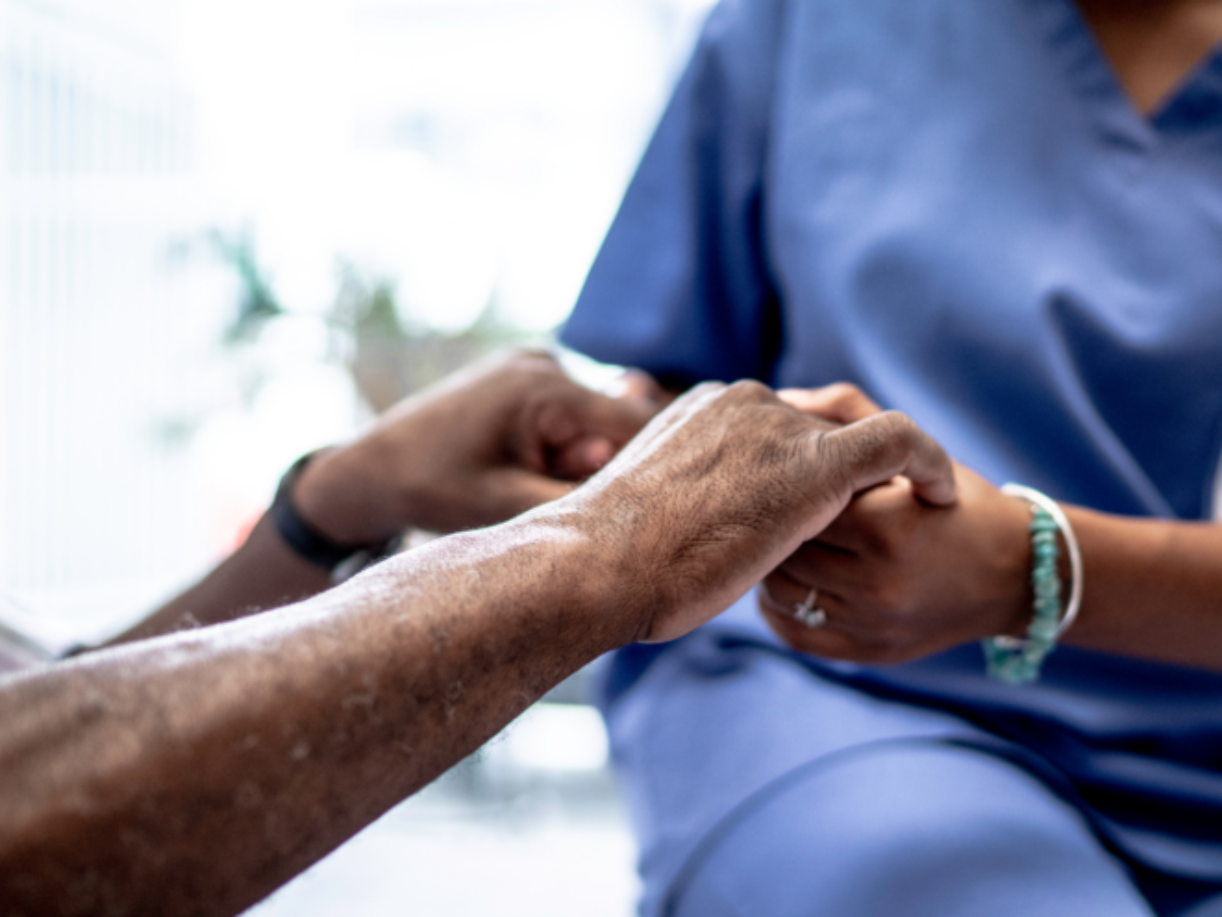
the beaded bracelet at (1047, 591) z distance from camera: 50.0cm.
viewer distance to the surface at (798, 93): 62.6cm.
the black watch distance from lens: 58.1cm.
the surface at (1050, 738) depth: 56.5cm.
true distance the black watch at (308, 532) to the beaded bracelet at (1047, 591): 30.7cm.
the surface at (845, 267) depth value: 59.1cm.
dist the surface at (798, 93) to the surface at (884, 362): 13.7cm.
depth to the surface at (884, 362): 58.8cm.
